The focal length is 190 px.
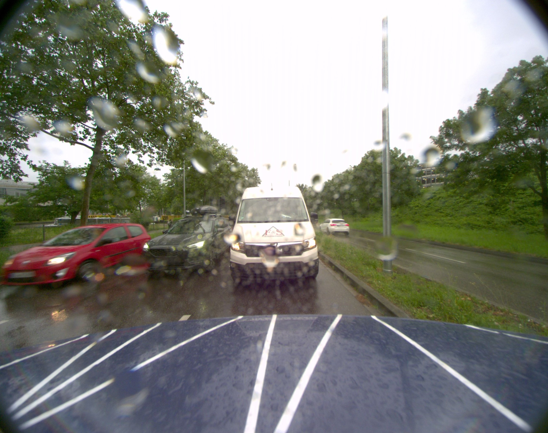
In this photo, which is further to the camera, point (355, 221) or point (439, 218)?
point (355, 221)

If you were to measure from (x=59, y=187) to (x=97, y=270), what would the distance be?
26129 mm

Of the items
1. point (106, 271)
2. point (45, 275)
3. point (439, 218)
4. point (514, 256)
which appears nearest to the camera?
point (45, 275)

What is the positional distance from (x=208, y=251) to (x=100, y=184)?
42.6 ft

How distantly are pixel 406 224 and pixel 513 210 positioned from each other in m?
8.25

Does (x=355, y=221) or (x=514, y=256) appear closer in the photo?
(x=514, y=256)

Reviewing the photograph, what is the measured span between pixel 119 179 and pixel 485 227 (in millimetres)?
27634

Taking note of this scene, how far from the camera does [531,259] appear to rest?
7.45 metres

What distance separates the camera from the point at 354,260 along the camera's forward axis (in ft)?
18.9

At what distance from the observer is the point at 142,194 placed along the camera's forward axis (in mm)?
14296

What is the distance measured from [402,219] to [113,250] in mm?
29925

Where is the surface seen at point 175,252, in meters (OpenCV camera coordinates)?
(-2.51, 0.85, 4.85)

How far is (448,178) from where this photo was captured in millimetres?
13006

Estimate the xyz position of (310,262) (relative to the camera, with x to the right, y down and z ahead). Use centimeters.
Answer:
(70, 89, 389)

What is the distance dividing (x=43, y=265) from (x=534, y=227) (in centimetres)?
2451

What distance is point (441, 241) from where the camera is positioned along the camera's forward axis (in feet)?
38.0

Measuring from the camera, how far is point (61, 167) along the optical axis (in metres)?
21.8

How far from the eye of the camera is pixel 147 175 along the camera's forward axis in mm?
43589

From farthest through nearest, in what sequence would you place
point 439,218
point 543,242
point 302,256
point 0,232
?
point 439,218 > point 0,232 > point 543,242 > point 302,256

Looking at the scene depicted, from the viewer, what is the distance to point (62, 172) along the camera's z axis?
23.2 meters

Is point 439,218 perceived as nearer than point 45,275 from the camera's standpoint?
No

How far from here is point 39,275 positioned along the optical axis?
14.4ft

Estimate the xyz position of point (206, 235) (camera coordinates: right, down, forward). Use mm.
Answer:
(-2518, 613, 7013)
